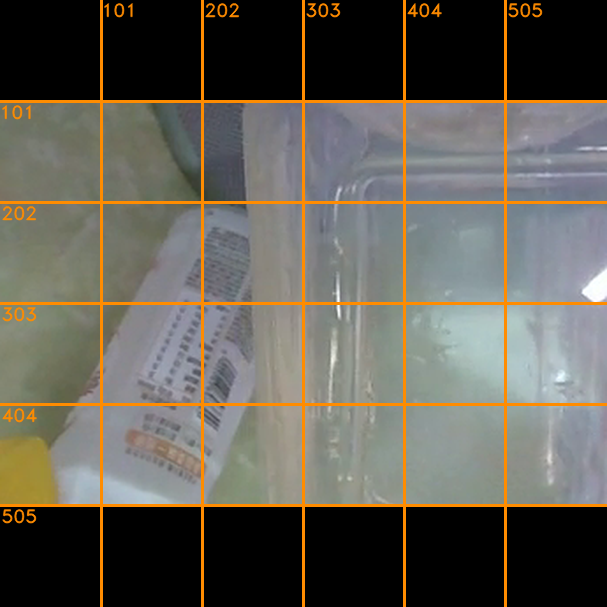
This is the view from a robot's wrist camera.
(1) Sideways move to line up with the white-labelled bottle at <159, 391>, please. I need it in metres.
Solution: 0.085 m left
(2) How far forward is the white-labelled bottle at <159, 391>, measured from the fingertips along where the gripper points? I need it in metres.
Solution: 0.137 m
